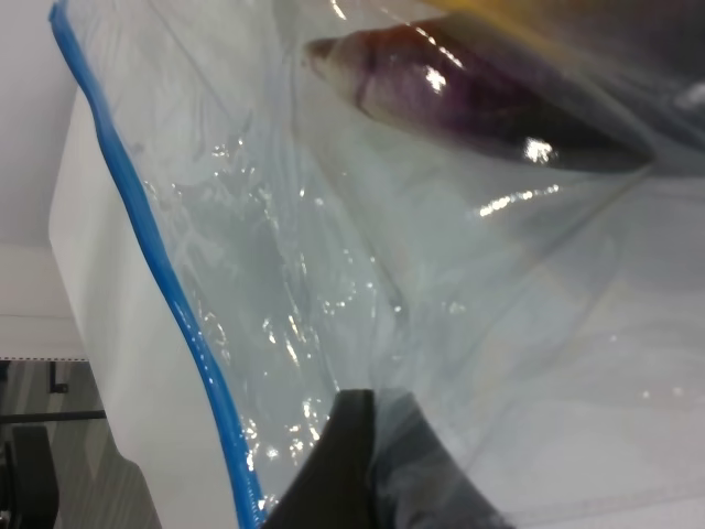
**how far away is the point at <411, 507> from the camera in this shot**
8.1 centimetres

**how far away is the point at <14, 283> from the camera in this shot**
126.5 centimetres

**how far away is the point at <86, 492> from the camera in this shot**
211.9 centimetres

**how far away is the point at <8, 389> from the camera in this shot**
278.0 centimetres

**how far away is the point at <105, 278> from the camera in this shot**
51.0 centimetres

**how far away is the point at <28, 126> from the camera in this shot**
71.4 centimetres

**How much distance separates the camera from the point at <300, 505>?**
8.1 centimetres

**Please determine how far apart the point at <14, 283> and the point at <411, 507> are.**
134.6 centimetres

